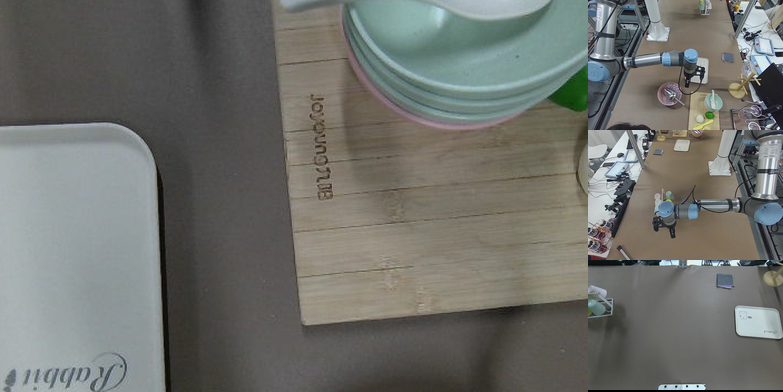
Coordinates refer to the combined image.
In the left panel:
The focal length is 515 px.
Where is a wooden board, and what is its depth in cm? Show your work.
Position in the image: (435, 205)
Edges: (288, 168), (586, 142)
Size in pixels = sqrt((586 - 288)^2 + (168 - 142)^2) = 299 px
Actual size ≈ 20.2 cm
Depth = focal length * actual size / size in pixels = 515 * 20.2 / 299 = 34.8 cm
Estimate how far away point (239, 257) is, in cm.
36.4
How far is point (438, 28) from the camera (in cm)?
29.2
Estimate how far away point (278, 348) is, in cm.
36.6
